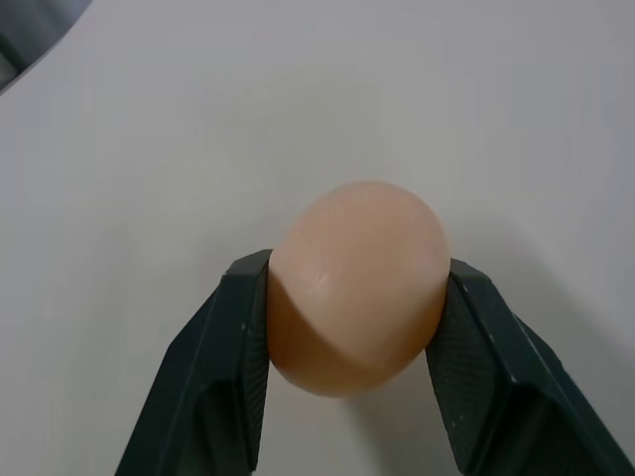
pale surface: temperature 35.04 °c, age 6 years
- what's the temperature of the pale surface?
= the pale surface is at 35.04 °c.
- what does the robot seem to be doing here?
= picking up or holding an egg
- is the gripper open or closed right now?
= closed around the object
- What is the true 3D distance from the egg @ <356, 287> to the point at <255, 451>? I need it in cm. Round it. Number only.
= 3
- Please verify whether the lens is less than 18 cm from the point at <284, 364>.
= Yes
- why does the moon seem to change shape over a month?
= as it orbits earth, we see different amounts of its sunlit side.
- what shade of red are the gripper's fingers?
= they're black, not red
